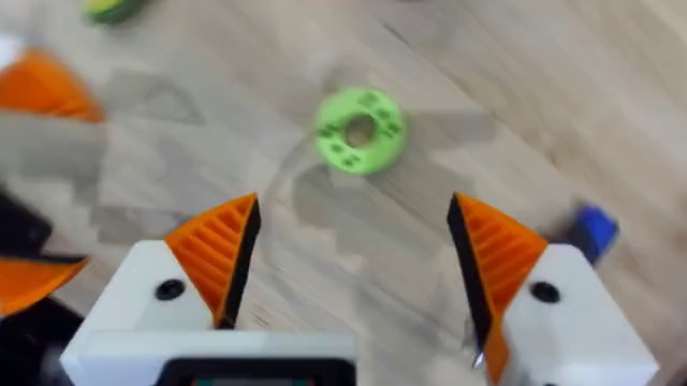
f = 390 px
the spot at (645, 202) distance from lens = 435 mm
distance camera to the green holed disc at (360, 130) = 415 mm
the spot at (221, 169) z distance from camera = 422 mm
